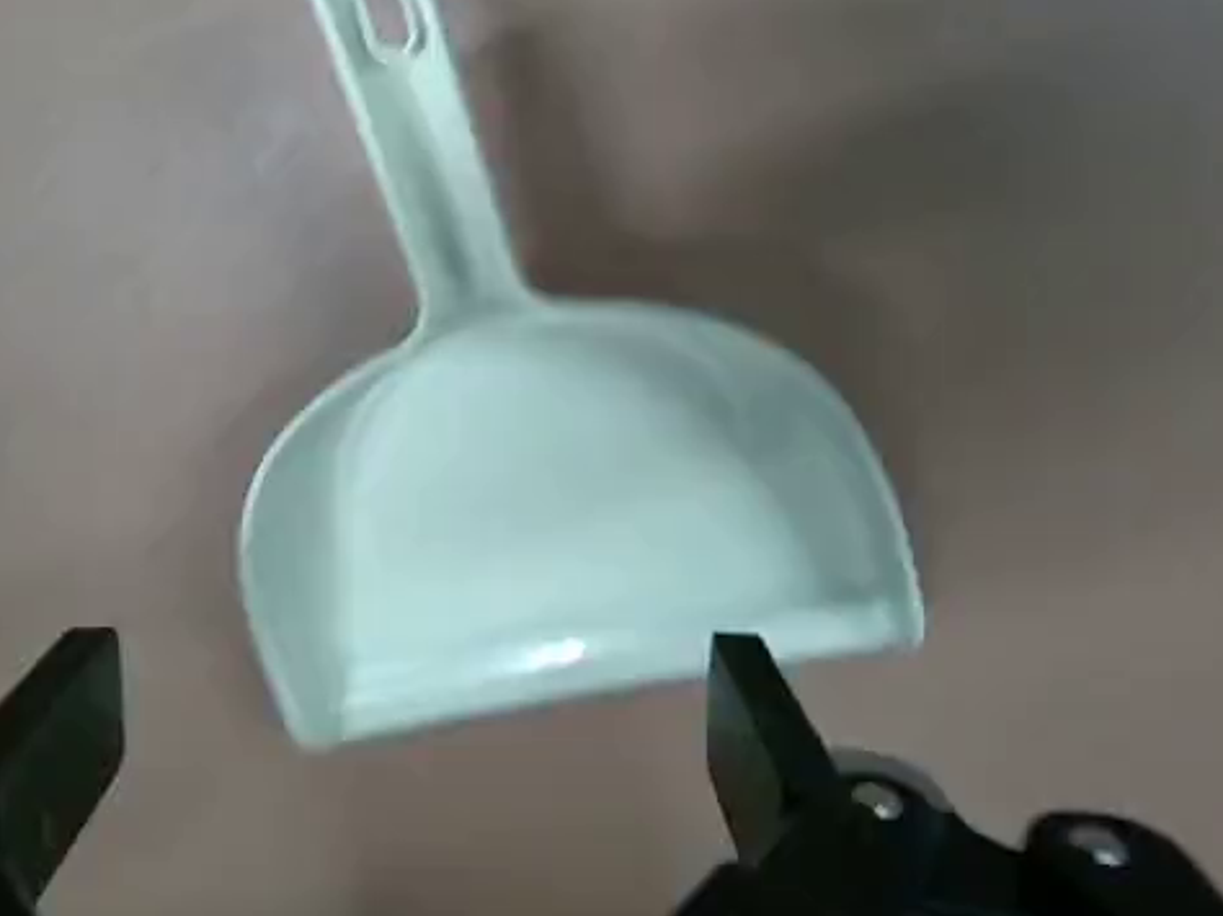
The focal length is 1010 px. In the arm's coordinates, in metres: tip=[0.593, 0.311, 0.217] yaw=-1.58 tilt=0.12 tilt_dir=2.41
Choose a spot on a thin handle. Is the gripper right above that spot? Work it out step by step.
Thin handle: at (403, 89)
Spot straight below the gripper: (507, 335)
Offset right in the picture ≈ -0.031 m
Offset up in the picture ≈ 0.087 m
Picture right, in the arm's axes = (cos(yaw), sin(yaw)) = (cos(-1.58), sin(-1.58)) = (-0.009, -1.000)
Picture up, in the arm's axes = (-sin(yaw), cos(yaw)) = (1.000, -0.009)
Move = offset right × picture right + offset up × picture up = -0.031 × (-0.009, -1.000) + 0.087 × (1.000, -0.009) = (0.087, 0.030) m
Target = tip + move = (0.593, 0.311) + (0.087, 0.030) = (0.680, 0.341) m
Distance to move = √(0.087² + 0.030²) = 0.092 m
Lined up (within 0.02 m)? 0.092 ≥ 0.02, so no
